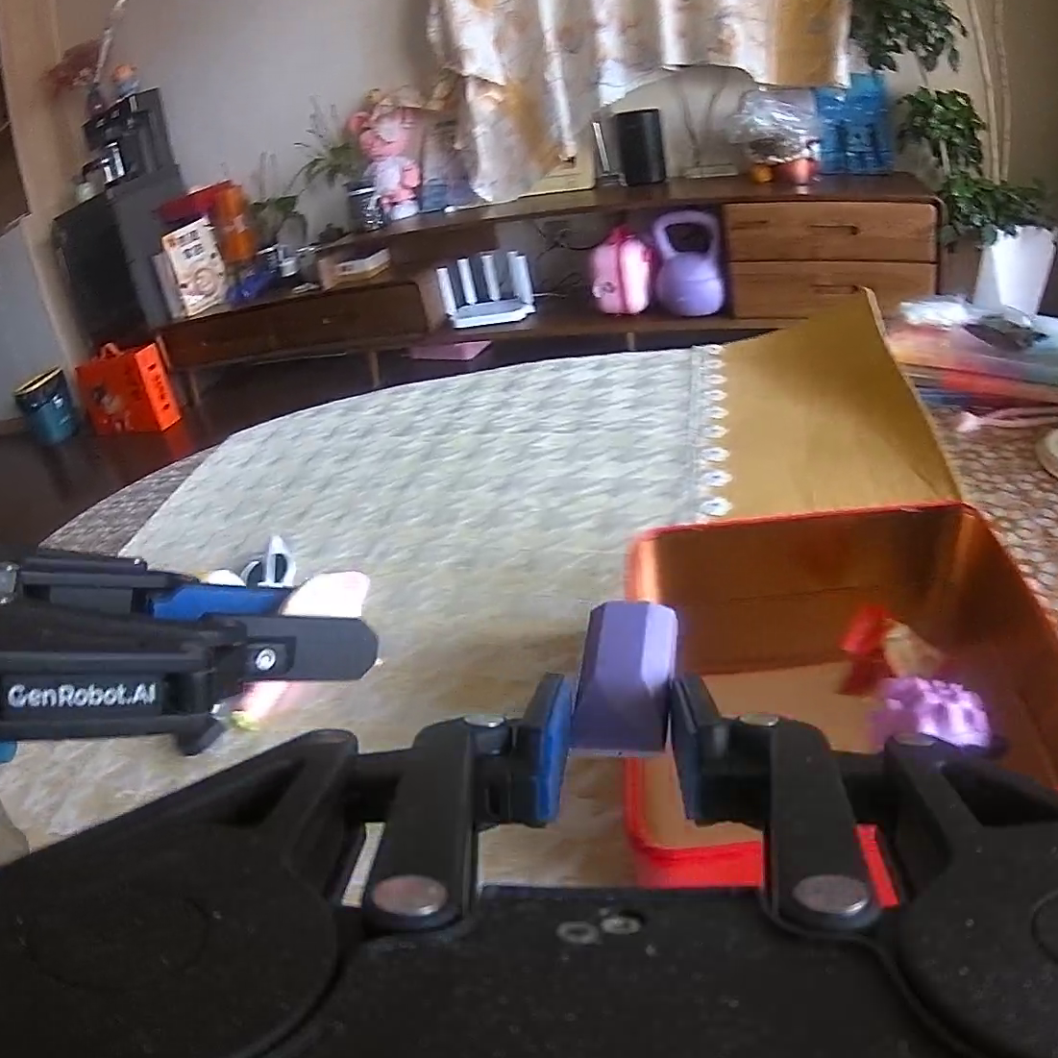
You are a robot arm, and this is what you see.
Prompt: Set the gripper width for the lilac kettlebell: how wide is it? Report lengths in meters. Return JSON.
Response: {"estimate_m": 0.15}

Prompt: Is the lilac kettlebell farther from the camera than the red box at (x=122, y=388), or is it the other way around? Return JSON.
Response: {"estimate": "red box"}

